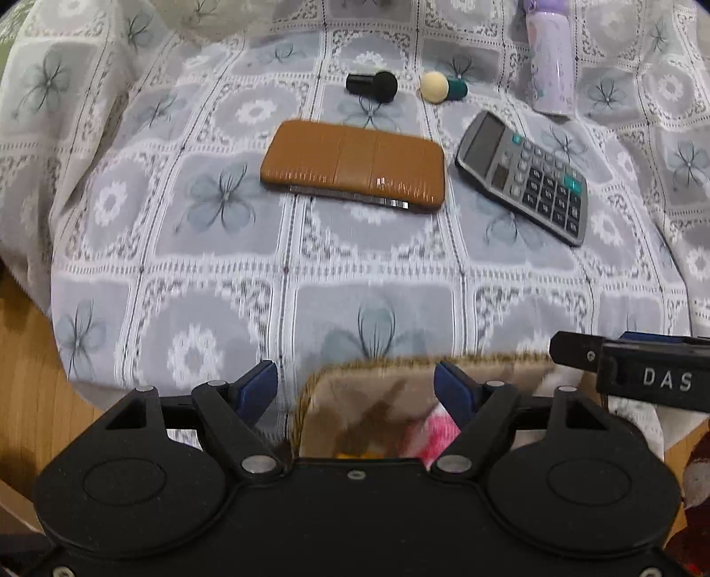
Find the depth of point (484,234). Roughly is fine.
252 mm.
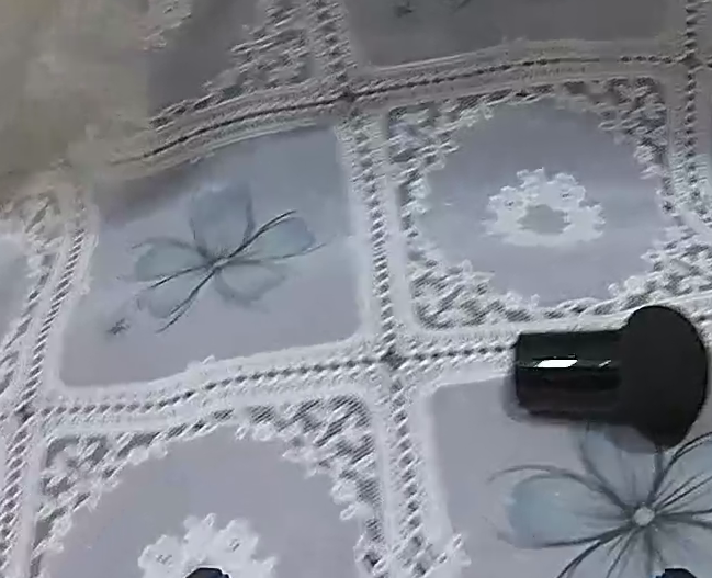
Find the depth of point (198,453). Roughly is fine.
241 mm.
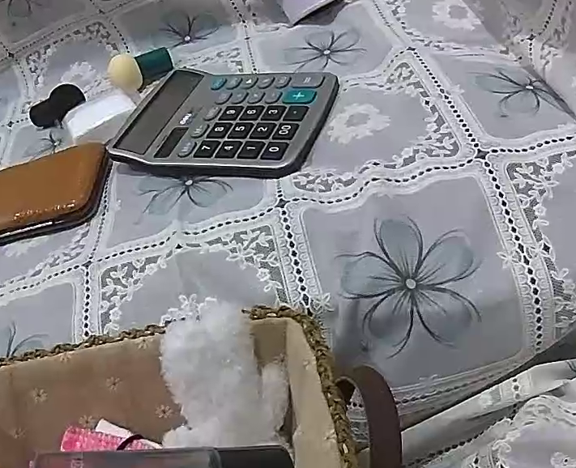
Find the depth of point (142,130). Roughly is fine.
438 mm.
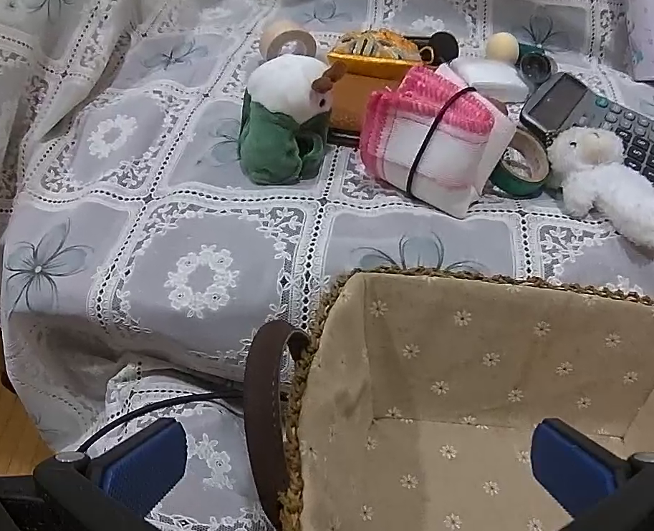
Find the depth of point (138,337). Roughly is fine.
307 mm.
